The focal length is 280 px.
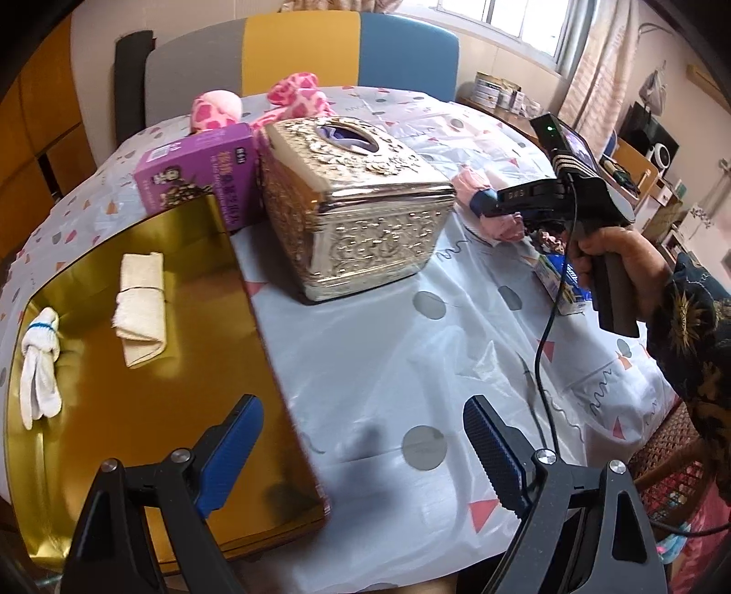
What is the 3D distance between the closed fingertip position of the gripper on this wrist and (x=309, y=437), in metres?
0.07

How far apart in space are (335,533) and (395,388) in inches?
4.23

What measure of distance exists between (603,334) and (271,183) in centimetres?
39.8

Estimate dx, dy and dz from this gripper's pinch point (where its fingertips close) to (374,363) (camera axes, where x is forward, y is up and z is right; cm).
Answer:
(7.3, 0.3, 0.9)

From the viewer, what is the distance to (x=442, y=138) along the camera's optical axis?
0.47m

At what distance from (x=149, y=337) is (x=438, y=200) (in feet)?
0.79

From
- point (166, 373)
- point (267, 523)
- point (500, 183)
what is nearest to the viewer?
point (267, 523)

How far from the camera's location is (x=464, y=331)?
229 millimetres

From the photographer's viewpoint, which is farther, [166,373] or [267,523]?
[166,373]

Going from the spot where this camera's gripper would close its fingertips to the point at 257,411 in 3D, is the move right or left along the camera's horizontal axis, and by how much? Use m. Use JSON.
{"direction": "left", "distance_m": 0.044}

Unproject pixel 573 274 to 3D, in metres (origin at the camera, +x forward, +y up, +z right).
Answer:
(0.262, 0.052, 0.249)

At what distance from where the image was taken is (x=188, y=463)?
0.208 feet

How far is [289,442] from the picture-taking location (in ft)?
0.54

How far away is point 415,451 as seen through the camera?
167mm

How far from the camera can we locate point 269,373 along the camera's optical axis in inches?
7.41

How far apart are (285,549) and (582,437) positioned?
0.25m

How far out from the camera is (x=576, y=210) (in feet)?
0.57

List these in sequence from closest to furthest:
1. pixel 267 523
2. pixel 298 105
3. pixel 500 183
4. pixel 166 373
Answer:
1. pixel 267 523
2. pixel 166 373
3. pixel 298 105
4. pixel 500 183

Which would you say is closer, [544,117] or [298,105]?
[544,117]

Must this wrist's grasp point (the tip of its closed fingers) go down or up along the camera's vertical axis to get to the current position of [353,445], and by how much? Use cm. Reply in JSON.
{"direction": "down", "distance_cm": 4.6}

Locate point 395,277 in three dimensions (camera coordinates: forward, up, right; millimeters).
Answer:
(242, 36, 28)

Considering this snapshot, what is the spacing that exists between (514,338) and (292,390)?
196 mm

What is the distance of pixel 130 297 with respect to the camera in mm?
169

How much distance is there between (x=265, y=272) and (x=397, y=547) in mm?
240

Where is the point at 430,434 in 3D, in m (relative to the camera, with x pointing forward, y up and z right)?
(0.175, -0.078, 0.045)

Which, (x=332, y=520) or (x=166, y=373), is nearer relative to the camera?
(x=332, y=520)

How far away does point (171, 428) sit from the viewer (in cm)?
15.3
